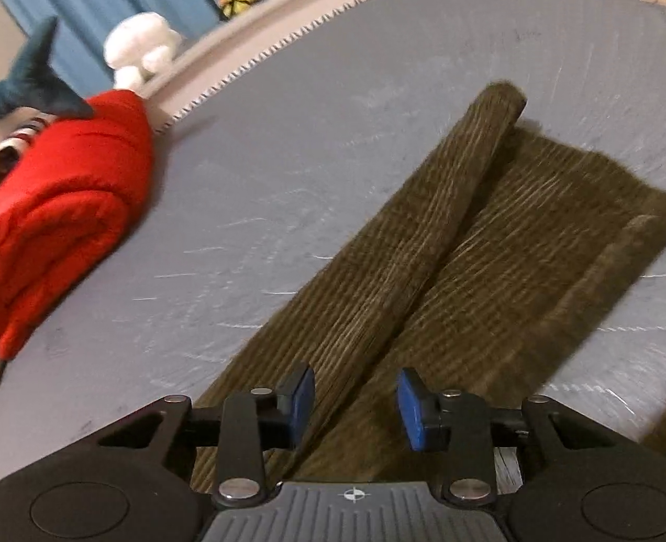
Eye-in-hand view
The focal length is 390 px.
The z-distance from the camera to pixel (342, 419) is 18.3 cm.
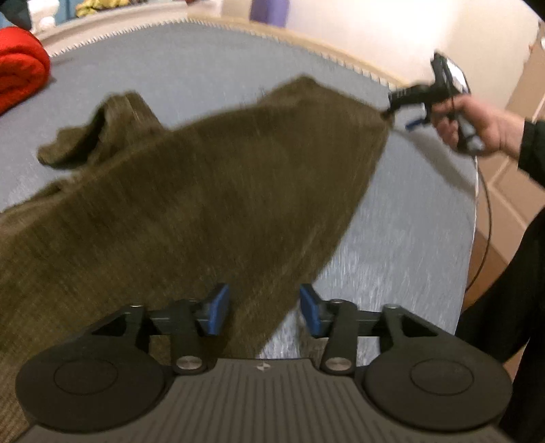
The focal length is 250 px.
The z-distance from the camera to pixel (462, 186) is 35.6 cm.
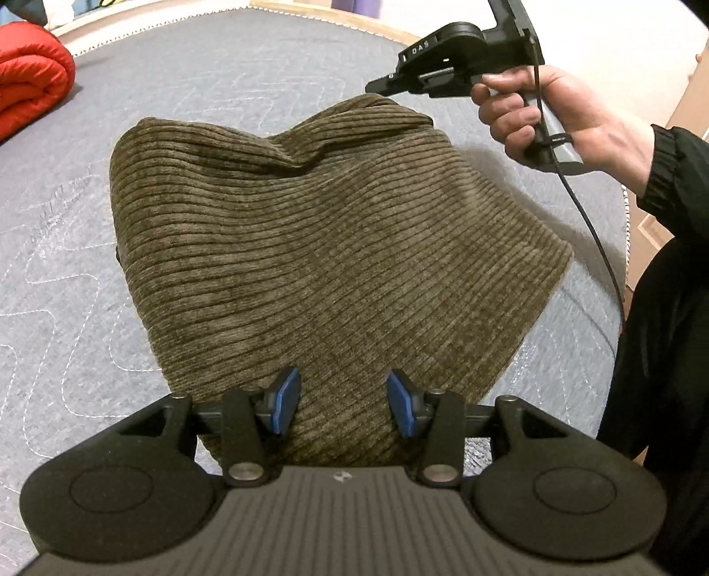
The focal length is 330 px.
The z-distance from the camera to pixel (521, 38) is 18.3 cm.
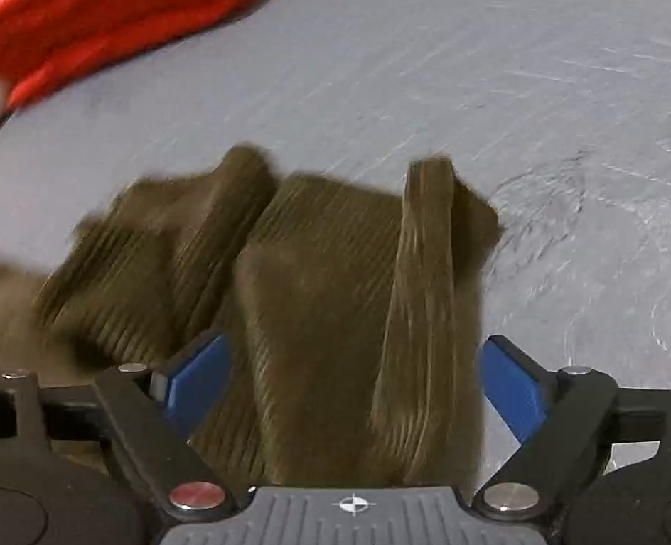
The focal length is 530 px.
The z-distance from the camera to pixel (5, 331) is 40.3 cm.
